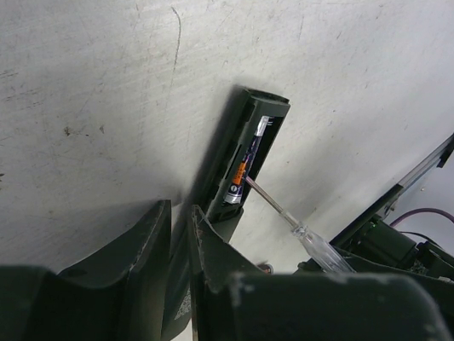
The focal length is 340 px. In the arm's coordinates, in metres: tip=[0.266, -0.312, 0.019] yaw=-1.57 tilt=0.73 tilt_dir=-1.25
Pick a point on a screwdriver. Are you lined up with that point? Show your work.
Screwdriver: at (320, 251)
Spot straight below the gripper: (169, 203)
Offset right in the image ≈ 0.080 m
Offset up in the image ≈ -0.057 m
Image right, in the arm's axes = (cos(yaw), sin(yaw)) = (cos(-1.57), sin(-1.57)) = (0.001, -1.000)
Image up, in the arm's axes = (-sin(yaw), cos(yaw)) = (1.000, 0.001)
Move = offset right × image right + offset up × image up = 0.080 × (0.001, -1.000) + (-0.057) × (1.000, 0.001) = (-0.057, -0.080) m
Goal = tip + move = (0.266, -0.312) + (-0.057, -0.080) = (0.209, -0.392) m
Distance to move = √((-0.057)² + (-0.080)²) = 0.098 m
Lined up (within 0.02 m)? 0.098 ≥ 0.02, so no
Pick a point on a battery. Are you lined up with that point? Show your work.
Battery: at (233, 197)
Spot straight below the gripper: (169, 203)
Offset right in the image ≈ 0.027 m
Offset up in the image ≈ -0.002 m
Image right, in the arm's axes = (cos(yaw), sin(yaw)) = (cos(-1.57), sin(-1.57)) = (0.001, -1.000)
Image up, in the arm's axes = (-sin(yaw), cos(yaw)) = (1.000, 0.001)
Move = offset right × image right + offset up × image up = 0.027 × (0.001, -1.000) + (-0.002) × (1.000, 0.001) = (-0.002, -0.027) m
Goal = tip + move = (0.266, -0.312) + (-0.002, -0.027) = (0.264, -0.339) m
Distance to move = √((-0.002)² + (-0.027)²) = 0.027 m
Lined up (within 0.02 m)? 0.027 ≥ 0.02, so no
